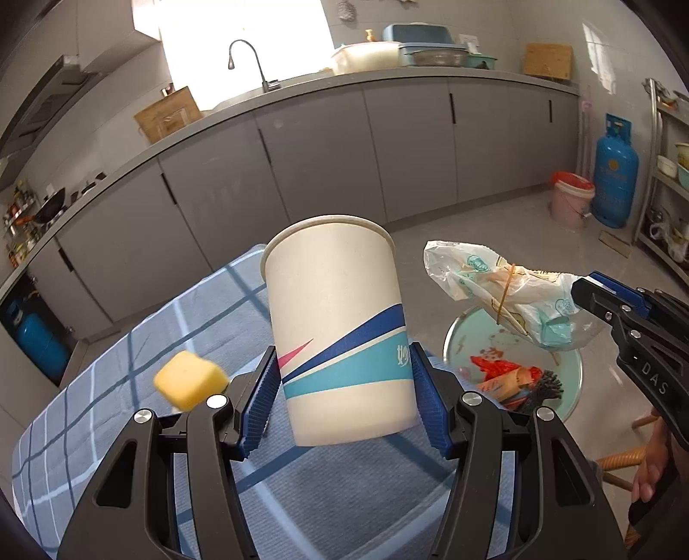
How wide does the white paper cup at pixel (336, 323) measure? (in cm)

The white paper cup at pixel (336, 323): about 5.3 cm.

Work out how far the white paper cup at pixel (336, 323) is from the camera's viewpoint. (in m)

Somewhere near 0.094 m.

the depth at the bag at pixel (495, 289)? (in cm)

16.6 cm from the camera.

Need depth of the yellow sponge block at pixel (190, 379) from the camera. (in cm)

Its depth is about 18.8 cm.

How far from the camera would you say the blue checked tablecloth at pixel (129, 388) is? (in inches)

That's 9.6 in.

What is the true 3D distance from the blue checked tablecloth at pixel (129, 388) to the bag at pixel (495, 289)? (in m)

Around 0.413 m, point to point.

